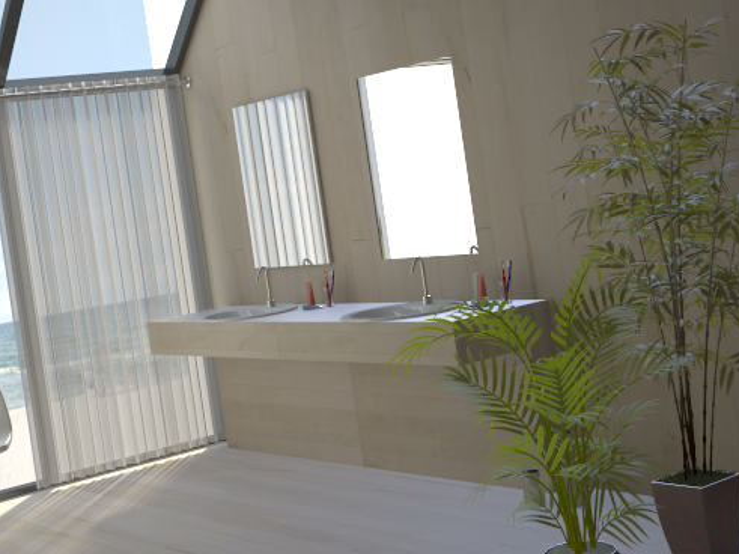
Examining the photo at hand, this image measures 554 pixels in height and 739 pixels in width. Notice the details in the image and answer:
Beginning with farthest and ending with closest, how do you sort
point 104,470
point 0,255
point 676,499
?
point 0,255 → point 104,470 → point 676,499

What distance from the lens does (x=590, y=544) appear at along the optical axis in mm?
4036

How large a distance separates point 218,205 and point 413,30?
6.23ft

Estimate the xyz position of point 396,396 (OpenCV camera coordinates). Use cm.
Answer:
(12, 55, 622)

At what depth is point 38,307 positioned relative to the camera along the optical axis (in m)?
6.84

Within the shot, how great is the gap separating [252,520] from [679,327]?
2.23 meters

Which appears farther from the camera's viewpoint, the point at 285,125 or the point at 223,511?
the point at 285,125

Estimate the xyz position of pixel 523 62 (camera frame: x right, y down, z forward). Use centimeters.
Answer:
(62, -87, 547)

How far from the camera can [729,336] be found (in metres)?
4.94

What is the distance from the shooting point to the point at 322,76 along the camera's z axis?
648 cm

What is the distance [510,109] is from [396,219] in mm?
917

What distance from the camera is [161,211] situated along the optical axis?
7.30 m

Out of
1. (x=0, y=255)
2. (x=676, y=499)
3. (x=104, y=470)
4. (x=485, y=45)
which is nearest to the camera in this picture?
(x=676, y=499)

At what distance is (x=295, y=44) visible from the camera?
21.7ft

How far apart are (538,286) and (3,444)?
2520 millimetres

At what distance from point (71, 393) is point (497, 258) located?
2480 millimetres

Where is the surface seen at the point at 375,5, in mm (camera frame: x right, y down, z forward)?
(27, -1249, 6103)

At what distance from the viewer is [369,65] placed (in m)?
6.20

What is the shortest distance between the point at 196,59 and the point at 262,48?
642mm

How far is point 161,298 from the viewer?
730 cm

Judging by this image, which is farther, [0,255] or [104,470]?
[0,255]

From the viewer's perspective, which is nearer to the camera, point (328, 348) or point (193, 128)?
point (328, 348)

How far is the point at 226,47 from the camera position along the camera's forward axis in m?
7.08
